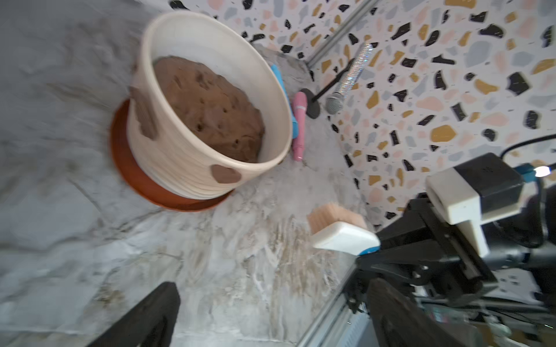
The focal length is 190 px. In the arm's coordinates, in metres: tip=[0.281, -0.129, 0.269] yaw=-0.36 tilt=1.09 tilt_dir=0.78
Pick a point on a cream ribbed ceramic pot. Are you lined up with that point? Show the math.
Cream ribbed ceramic pot: pixel (182, 164)
Where the gripper would land if lowered vertically: (159, 288)
Error right in the picture ≈ -0.030 m, ignoring height (the point only appears right of the landing spot because of the viewpoint)
Error up in the picture ≈ 0.117 m
Picture right, in the arm's axes = (cos(yaw), sin(yaw)) = (cos(-0.36), sin(-0.36)) = (0.936, -0.352)
Picture up, in the arm's axes = (-sin(yaw), cos(yaw)) = (0.352, 0.936)
Move = error right · picture right + error up · picture up = -0.030 · (0.936, -0.352) + 0.117 · (0.352, 0.936) = (0.013, 0.120) m
Goal = tip + move = (0.281, -0.129) + (0.013, 0.120) = (0.294, -0.009) m
Length of the move = √(0.013² + 0.120²) = 0.121 m
Lined up (within 0.02 m)? 0.121 ≥ 0.02, so no
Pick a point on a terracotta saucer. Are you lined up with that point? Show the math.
Terracotta saucer: pixel (136, 177)
Where the gripper would land if lowered vertically: (159, 288)
Error right in the picture ≈ -0.067 m
Error up in the picture ≈ 0.137 m
Picture right, in the arm's axes = (cos(yaw), sin(yaw)) = (cos(-0.36), sin(-0.36)) = (0.936, -0.352)
Picture up, in the arm's axes = (-sin(yaw), cos(yaw)) = (0.352, 0.936)
Move = error right · picture right + error up · picture up = -0.067 · (0.936, -0.352) + 0.137 · (0.352, 0.936) = (-0.014, 0.152) m
Goal = tip + move = (0.281, -0.129) + (-0.014, 0.152) = (0.267, 0.023) m
Length of the move = √((-0.014)² + 0.152²) = 0.153 m
Lined up (within 0.02 m)? 0.153 ≥ 0.02, so no
